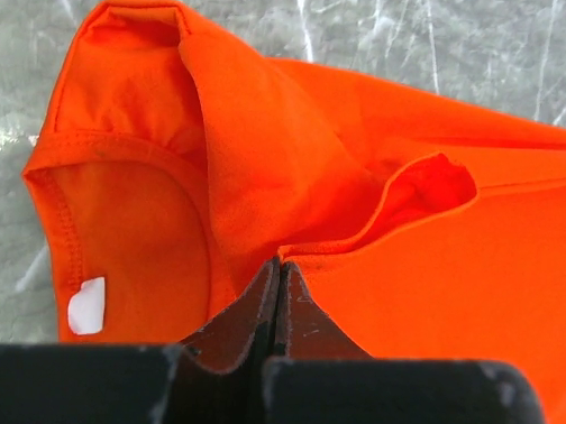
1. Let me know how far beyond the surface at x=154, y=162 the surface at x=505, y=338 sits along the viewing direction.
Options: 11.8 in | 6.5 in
6.5 in
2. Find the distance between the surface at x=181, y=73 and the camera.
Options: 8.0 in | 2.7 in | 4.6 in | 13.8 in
8.0 in
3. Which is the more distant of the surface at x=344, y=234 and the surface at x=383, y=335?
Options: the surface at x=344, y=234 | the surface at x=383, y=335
the surface at x=383, y=335
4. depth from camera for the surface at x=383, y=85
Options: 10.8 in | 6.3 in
10.8 in
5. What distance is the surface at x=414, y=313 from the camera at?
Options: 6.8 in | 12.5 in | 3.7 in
12.5 in
